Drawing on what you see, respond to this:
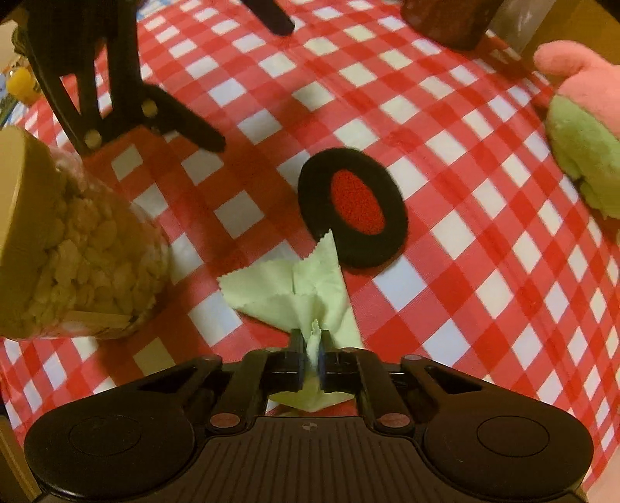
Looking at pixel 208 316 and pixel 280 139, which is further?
pixel 280 139

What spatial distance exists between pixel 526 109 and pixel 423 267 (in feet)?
0.782

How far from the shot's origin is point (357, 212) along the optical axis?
0.593 ft

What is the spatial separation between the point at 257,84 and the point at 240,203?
0.116 metres

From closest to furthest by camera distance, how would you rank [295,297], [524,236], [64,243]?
1. [64,243]
2. [295,297]
3. [524,236]

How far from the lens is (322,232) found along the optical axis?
7.05 inches

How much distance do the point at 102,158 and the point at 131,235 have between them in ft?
0.435

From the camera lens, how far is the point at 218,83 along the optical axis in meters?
0.212

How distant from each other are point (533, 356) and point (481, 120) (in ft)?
0.687

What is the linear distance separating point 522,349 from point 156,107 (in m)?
0.270

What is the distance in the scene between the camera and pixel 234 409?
58mm

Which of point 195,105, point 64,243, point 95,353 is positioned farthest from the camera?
point 195,105

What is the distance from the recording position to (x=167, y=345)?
0.169 meters

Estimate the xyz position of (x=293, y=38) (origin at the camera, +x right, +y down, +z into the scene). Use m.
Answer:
(-0.016, -0.231, 0.225)

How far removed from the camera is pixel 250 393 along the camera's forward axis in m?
0.066

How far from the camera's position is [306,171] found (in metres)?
0.185

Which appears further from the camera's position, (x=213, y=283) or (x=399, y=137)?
(x=399, y=137)

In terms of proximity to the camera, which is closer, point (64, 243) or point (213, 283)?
point (64, 243)

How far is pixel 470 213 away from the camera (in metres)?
0.189

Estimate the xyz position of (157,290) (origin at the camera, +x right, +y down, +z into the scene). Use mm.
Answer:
(-99, 15, 171)

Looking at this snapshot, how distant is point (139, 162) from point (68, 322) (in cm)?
15.1

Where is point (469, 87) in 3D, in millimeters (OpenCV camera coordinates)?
(161, -181, 217)

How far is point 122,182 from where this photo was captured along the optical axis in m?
0.194
